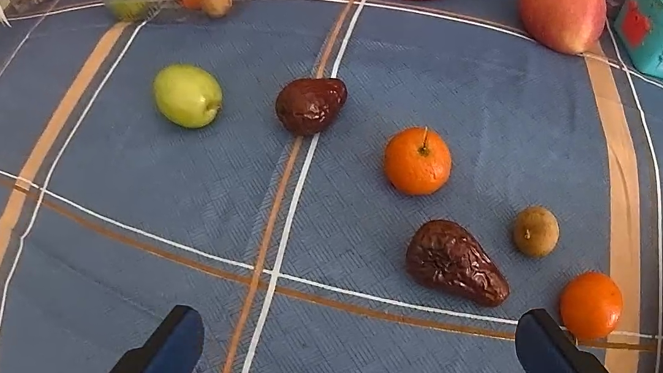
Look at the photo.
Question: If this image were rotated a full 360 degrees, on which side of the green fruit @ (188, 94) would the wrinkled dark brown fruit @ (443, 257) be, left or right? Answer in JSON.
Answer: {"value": "right"}

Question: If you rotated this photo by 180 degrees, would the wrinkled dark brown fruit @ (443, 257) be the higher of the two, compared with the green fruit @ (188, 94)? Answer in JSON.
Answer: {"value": "yes"}

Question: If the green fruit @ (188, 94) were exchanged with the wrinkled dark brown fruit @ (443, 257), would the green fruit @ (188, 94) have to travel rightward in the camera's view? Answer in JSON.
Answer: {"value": "yes"}

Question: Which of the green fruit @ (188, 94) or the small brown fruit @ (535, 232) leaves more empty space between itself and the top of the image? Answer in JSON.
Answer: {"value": "the small brown fruit"}

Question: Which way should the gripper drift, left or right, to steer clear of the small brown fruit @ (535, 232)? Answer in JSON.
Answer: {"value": "left"}

